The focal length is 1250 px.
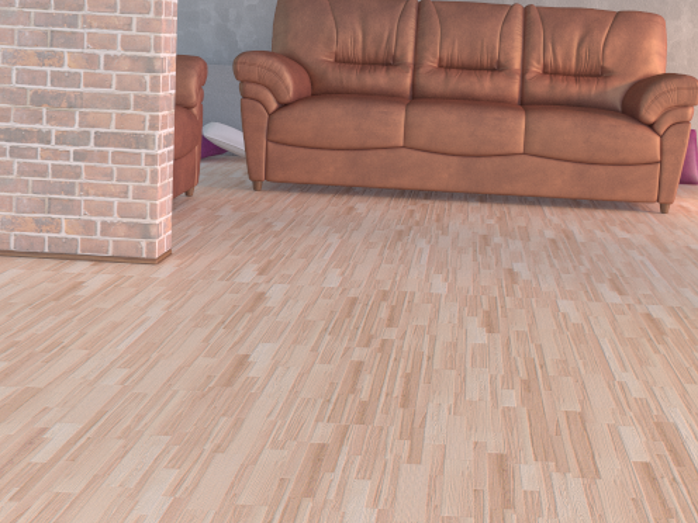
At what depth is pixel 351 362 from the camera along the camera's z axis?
294cm

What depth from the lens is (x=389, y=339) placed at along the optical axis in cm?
316

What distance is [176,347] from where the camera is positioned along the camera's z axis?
9.88ft

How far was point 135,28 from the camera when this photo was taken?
12.8 ft

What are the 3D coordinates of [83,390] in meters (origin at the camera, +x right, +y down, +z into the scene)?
(-0.54, 0.26, 2.65)

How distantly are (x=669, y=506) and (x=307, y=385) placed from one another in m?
0.91

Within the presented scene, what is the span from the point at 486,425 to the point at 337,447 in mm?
335

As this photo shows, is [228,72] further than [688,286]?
Yes

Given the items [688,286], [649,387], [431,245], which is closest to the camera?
[649,387]

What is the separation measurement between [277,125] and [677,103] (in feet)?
6.08

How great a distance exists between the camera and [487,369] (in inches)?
115

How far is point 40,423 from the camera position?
2.43 m

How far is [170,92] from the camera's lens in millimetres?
4068

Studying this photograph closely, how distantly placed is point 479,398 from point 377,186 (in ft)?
10.6

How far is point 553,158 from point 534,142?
118 millimetres

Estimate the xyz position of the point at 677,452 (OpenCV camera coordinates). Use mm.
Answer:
(629, 365, 2368)

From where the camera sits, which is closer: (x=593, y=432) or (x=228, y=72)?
(x=593, y=432)

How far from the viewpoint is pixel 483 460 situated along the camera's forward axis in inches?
90.2

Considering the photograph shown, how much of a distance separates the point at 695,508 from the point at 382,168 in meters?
3.86

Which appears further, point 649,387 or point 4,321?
point 4,321

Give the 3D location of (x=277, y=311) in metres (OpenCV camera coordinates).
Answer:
(-0.19, 0.13, 3.43)

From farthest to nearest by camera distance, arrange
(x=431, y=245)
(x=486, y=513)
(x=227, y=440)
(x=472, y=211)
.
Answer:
1. (x=472, y=211)
2. (x=431, y=245)
3. (x=227, y=440)
4. (x=486, y=513)

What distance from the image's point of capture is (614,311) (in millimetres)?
3591
